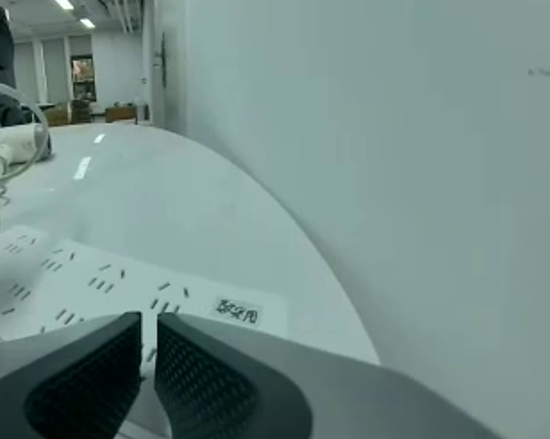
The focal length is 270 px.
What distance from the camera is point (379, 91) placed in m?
0.18

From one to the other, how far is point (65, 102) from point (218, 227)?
13.848 feet

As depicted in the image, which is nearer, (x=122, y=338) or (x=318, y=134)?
(x=122, y=338)

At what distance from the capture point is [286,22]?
0.26 metres

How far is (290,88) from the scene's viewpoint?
28.2 cm

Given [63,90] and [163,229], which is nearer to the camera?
[163,229]

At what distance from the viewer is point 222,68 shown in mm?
457

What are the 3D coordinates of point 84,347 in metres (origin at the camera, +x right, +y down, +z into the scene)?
(-0.053, 0.042, 0.066)

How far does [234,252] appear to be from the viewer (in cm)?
24.0

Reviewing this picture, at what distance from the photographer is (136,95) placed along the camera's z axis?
339.8cm

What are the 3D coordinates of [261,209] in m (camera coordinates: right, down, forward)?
(-0.014, -0.011, 0.314)

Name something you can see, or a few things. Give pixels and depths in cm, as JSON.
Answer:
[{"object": "power strip", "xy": [52, 272], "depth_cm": 13.1}, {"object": "label", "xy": [245, 311], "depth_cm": 14.9}]

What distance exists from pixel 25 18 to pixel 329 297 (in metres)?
4.55

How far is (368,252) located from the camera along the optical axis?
216mm

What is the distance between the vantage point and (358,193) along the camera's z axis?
0.725 feet

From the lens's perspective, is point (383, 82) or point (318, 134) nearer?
point (383, 82)

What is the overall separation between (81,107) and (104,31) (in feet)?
3.97

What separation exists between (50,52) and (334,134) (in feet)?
14.10
